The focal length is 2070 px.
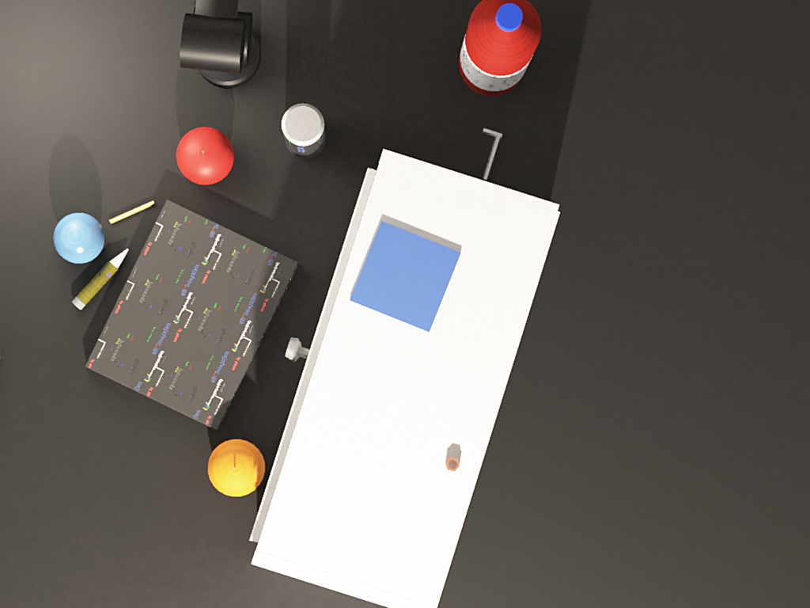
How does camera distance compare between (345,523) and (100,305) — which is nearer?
(345,523)

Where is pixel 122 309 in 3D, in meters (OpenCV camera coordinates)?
(-0.365, 0.007, 2.667)

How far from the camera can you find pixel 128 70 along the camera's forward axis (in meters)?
2.708

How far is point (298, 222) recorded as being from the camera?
2.702 metres

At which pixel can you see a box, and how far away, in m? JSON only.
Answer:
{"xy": [191, 314], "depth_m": 2.669}

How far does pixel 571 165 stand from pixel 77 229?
648 millimetres

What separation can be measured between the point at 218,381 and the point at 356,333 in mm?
260

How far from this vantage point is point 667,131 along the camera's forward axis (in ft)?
8.926

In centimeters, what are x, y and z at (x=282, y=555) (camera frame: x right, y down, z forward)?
(-14.6, 30.1, 247.3)

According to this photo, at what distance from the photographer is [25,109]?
2.702 m

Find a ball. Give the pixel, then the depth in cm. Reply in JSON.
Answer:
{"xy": [78, 237], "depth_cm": 262.9}

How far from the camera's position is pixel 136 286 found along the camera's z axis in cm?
267.0

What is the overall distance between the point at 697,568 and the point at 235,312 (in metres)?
0.686

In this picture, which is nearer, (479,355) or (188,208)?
(479,355)

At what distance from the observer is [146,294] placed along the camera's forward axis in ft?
8.757

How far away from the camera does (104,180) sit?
2699 millimetres

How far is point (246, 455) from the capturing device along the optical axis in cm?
262.0

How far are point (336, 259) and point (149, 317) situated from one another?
255 mm

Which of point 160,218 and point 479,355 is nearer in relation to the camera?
point 479,355
